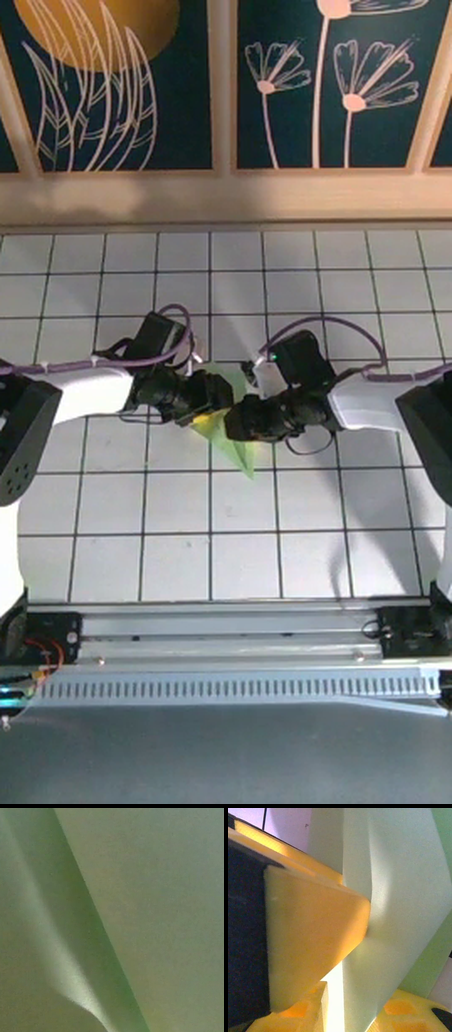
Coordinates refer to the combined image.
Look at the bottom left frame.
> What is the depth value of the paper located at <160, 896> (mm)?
84 mm
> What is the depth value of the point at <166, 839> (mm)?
82 mm
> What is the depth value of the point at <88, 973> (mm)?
85 mm
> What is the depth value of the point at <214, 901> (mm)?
89 mm
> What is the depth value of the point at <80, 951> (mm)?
82 mm
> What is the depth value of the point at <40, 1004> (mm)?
80 mm
